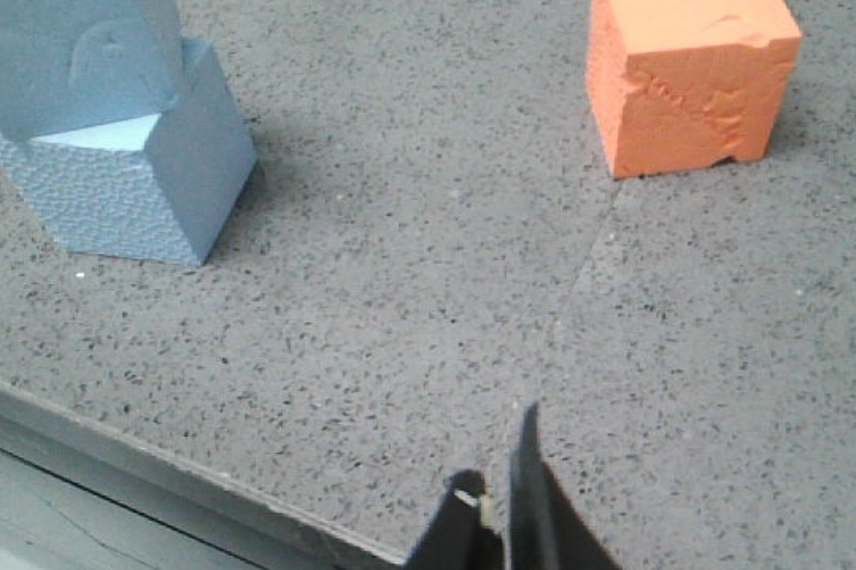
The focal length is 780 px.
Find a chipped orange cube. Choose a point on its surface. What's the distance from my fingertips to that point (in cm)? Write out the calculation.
Where the fingertips would meet: at (508, 526), depth ≈ 11.7 cm
Chipped orange cube: at (688, 57), depth ≈ 27.6 cm
Forward = object depth - fingertip depth = 27.6 - 11.7 = 15.9 cm
Right of the fingertips ≈ 6.7 cm
Down from the fingertips ≈ -12.1 cm
Total distance = √(forward² + right² + down²) = √(15.9² + 6.7² + (-12.1)²) = 21.1 cm
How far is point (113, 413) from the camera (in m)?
0.267
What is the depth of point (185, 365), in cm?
27.7
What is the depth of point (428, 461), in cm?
25.1
